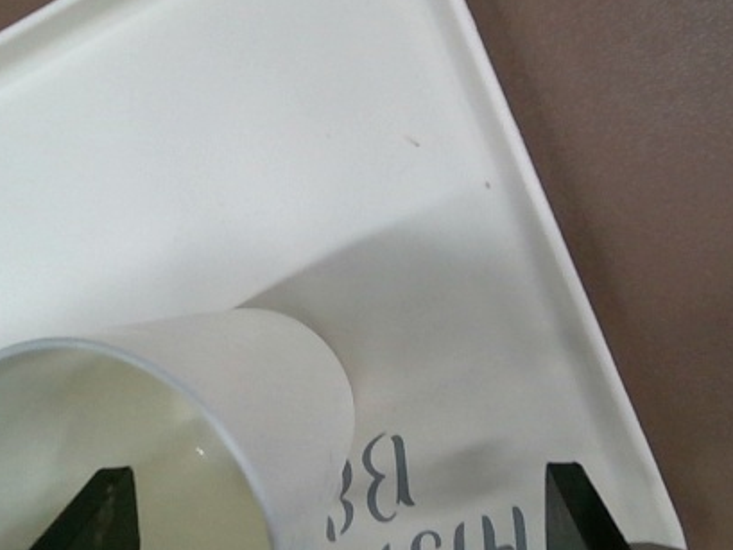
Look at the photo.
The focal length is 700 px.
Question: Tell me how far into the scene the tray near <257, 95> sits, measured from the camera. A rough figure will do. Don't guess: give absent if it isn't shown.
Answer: Its depth is about 8 inches.

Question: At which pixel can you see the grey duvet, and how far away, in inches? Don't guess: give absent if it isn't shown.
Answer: absent

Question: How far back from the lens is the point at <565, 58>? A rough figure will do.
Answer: Depth: 7 inches.

